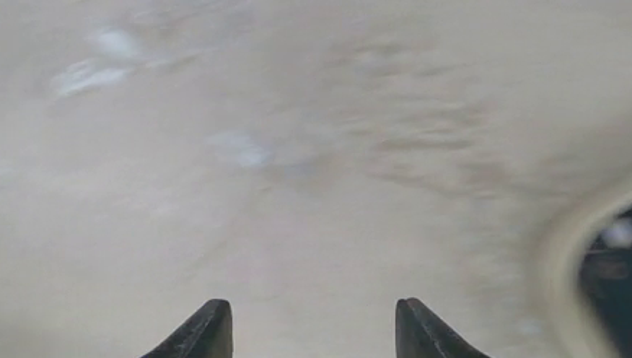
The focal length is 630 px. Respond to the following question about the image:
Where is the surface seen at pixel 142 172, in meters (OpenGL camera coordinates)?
(-0.076, 0.002, -0.275)

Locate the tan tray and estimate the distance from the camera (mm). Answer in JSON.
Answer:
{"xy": [576, 253], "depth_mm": 242}

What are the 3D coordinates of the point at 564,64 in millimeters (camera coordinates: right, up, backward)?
(104, 48, -268)

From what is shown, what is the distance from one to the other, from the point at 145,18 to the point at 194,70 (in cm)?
3.1

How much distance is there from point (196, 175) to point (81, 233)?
58 millimetres

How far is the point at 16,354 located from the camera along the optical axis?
0.274m

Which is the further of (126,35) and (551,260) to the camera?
(126,35)

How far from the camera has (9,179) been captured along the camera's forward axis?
278 mm

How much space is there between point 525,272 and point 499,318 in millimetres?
23

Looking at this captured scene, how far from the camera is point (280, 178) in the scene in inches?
10.70

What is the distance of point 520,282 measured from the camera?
264mm

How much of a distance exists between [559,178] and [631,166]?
0.099ft

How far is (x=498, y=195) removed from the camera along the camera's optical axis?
26.7 cm

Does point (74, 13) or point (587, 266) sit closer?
point (587, 266)

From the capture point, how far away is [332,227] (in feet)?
0.885

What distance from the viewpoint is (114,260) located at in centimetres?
27.4

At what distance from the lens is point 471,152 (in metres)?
0.268

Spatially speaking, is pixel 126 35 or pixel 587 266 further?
pixel 126 35
